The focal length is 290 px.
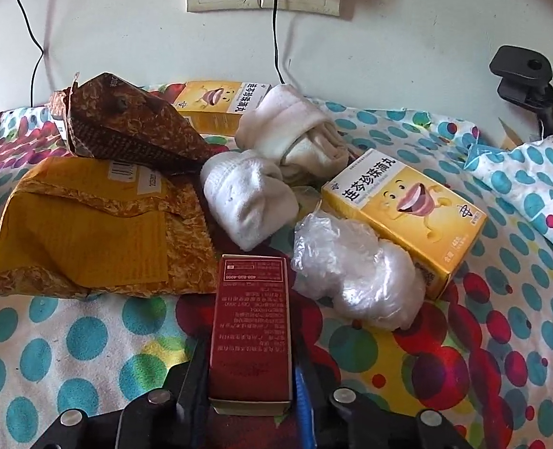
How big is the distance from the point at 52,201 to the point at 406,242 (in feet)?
0.587

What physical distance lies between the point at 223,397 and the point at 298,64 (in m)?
0.340

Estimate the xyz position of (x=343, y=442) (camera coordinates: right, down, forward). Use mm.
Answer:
(19, 55, 59)

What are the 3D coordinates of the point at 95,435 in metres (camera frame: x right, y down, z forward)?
(-0.048, 0.055, 0.052)

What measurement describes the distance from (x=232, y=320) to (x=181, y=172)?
0.124 metres

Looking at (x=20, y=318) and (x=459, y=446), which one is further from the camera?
(x=20, y=318)

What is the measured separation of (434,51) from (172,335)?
382 mm

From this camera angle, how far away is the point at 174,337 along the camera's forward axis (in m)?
0.122

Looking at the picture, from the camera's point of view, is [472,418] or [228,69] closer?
[472,418]

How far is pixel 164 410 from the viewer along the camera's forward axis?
6.3 centimetres

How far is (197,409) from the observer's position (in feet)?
0.224

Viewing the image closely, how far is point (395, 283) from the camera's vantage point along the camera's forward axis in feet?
0.376

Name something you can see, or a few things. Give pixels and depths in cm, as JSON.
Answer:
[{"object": "yellow pouch", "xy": [93, 238], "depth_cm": 13.0}, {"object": "crinkled plastic bag", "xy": [356, 276], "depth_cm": 12.3}, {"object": "dotted cloth", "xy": [60, 347], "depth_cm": 10.9}, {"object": "red box", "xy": [251, 324], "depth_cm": 10.1}]

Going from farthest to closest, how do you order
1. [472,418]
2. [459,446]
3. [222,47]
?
[222,47] > [472,418] > [459,446]

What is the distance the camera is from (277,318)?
0.339 ft

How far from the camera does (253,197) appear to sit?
0.139 metres

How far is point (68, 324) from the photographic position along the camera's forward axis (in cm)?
12.0

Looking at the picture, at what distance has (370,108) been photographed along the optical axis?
337mm
